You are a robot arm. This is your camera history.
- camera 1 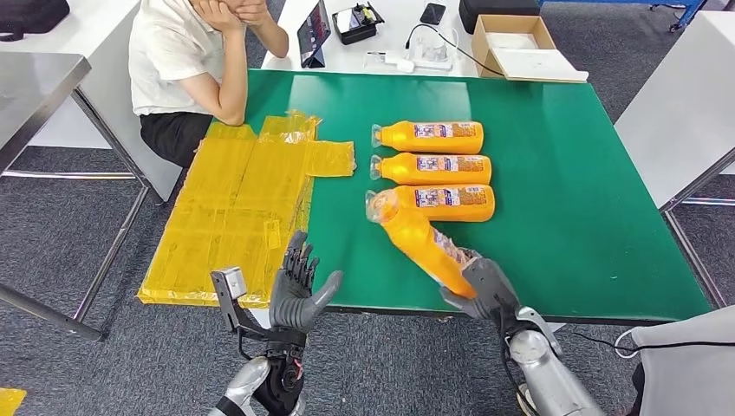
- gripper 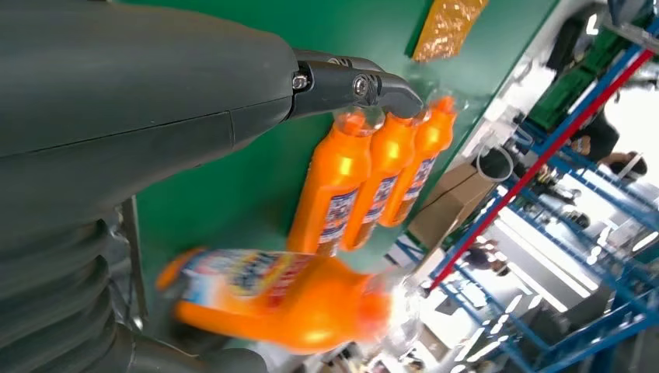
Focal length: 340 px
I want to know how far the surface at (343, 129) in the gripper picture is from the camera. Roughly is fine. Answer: ~39 centimetres
